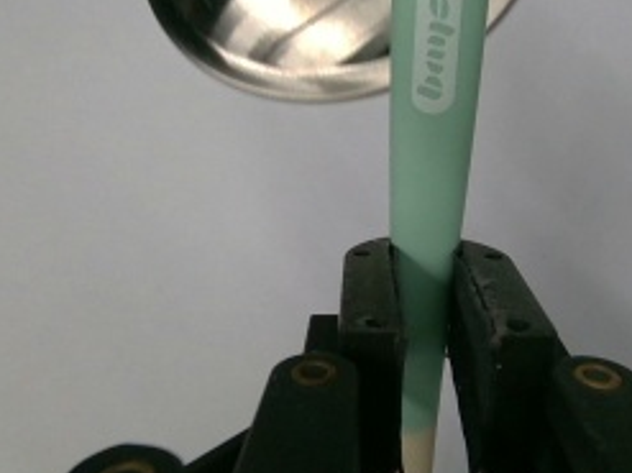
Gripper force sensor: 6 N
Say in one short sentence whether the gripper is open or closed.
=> The gripper is closed around a green object.
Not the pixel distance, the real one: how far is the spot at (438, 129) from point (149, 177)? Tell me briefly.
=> About 142 millimetres apart.
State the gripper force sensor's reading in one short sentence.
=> The gripper force sensor reads 6 N.
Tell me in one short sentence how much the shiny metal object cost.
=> I can't tell its price from the photo.
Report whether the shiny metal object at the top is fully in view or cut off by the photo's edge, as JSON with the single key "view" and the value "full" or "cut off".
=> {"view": "cut off"}
